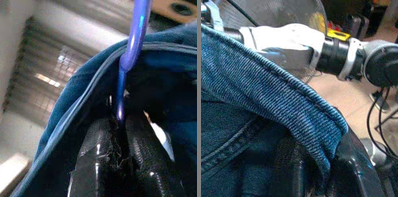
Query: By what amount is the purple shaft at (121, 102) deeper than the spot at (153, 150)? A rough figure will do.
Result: about 2 centimeters
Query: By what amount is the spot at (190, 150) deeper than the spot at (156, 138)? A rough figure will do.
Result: about 4 centimeters
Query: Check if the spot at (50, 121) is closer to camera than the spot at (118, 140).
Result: no
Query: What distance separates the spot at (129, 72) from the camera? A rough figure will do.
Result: about 7 centimeters
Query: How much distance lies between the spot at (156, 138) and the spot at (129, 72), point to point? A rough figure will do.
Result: about 3 centimeters
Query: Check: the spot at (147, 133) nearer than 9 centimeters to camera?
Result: yes
